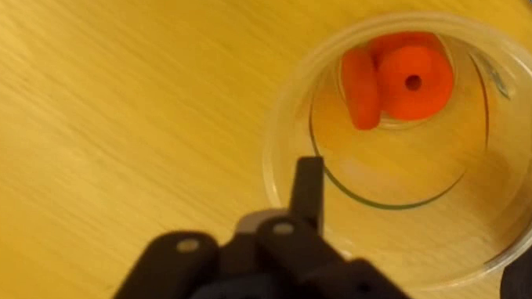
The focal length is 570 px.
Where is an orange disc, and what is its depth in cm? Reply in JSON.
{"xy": [414, 67], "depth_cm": 25.4}
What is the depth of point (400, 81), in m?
0.256
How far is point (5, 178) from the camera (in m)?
0.307
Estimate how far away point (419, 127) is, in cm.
29.0
